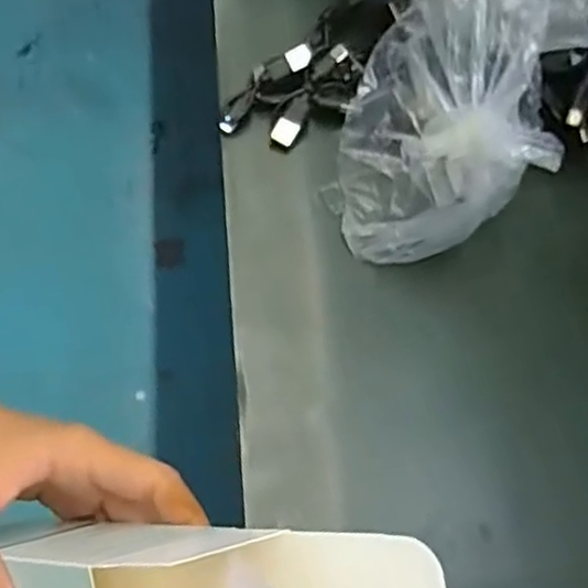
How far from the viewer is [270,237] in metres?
0.414

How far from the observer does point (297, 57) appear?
442 mm

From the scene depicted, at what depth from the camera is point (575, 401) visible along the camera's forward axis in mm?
390

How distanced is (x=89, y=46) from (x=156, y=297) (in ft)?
1.808

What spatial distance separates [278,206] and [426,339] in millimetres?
107

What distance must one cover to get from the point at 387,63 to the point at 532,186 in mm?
104

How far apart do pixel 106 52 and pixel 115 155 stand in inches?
8.98

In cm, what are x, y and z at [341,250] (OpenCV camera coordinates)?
(2.3, -2.2, 41.1)

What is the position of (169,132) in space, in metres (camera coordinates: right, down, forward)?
(-0.228, -0.284, 1.337)

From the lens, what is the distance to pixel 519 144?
356 millimetres

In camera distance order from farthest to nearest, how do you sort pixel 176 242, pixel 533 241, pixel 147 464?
pixel 176 242, pixel 533 241, pixel 147 464

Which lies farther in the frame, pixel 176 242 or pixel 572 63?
pixel 176 242

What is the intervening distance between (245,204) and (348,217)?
0.187ft

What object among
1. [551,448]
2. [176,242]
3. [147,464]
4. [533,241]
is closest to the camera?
[147,464]

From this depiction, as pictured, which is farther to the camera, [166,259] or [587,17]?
[166,259]

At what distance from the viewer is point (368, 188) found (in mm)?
412

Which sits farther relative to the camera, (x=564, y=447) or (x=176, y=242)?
(x=176, y=242)

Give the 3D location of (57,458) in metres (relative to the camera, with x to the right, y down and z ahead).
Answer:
(-0.089, 0.062, 0.267)

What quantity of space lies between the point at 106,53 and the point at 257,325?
46.89 inches

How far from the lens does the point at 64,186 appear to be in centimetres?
133.2

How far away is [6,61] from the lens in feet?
4.592

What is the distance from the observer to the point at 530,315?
0.406 metres

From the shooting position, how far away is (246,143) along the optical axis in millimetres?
436
